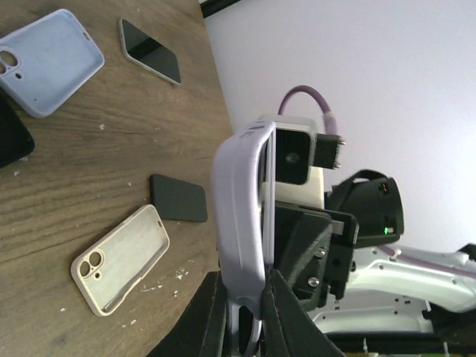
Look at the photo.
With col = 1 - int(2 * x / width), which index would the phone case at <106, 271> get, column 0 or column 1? column 1
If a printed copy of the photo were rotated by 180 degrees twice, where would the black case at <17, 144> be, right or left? left
